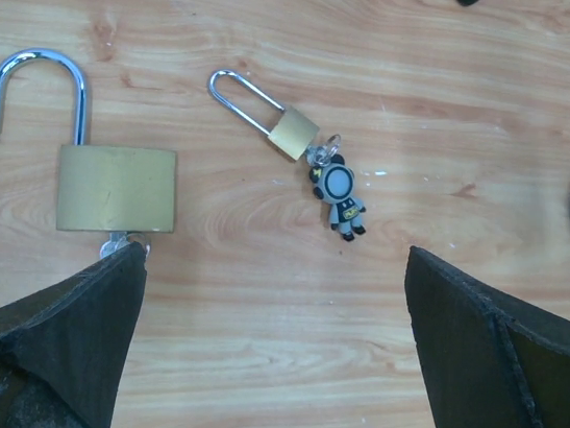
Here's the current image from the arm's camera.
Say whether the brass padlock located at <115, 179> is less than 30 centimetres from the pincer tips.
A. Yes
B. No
A
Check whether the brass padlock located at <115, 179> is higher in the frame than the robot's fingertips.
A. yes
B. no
A
